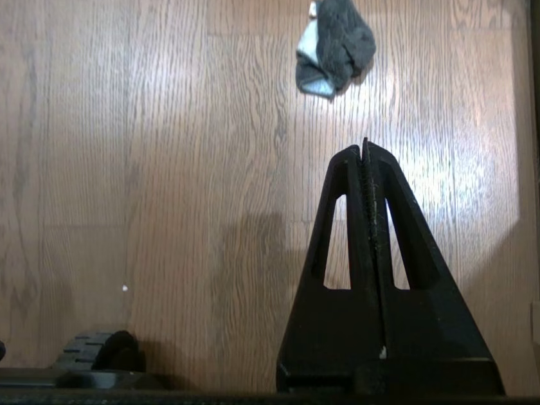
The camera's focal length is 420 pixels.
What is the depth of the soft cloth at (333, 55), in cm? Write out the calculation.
Actual span ~ 14.3 cm
Edge pixels: (321, 95), (352, 1)
Span in the image = sqrt((352 - 321)**2 + (95 - 1)**2) = 99 px
Distance = focal length * actual span / span in the image = 420 * 14.3 / 99 = 60.7 cm
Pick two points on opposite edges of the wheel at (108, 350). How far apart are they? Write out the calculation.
Actual span ~ 10.5 cm
Edge pixels: (63, 349), (140, 351)
Span in the image = sqrt((140 - 63)**2 + (351 - 349)**2) = 77 px
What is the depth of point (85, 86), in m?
0.655
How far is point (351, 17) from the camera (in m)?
0.602
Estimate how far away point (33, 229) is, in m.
0.639
